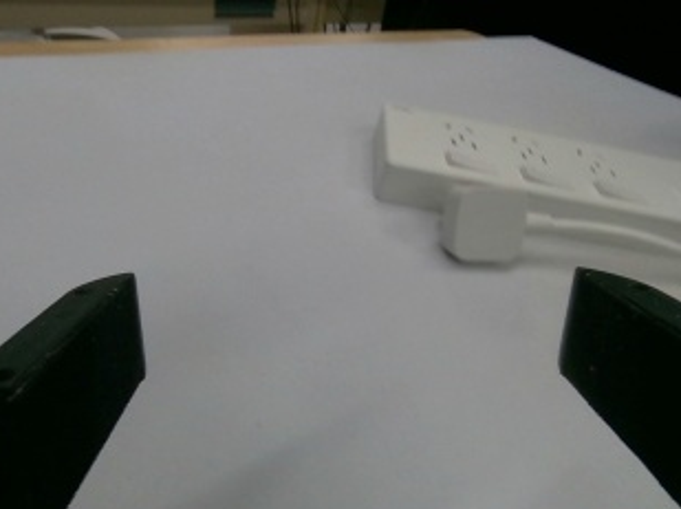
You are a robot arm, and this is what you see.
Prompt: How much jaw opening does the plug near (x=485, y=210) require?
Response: 3.9 cm

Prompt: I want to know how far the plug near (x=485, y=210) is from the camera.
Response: 22.5 cm

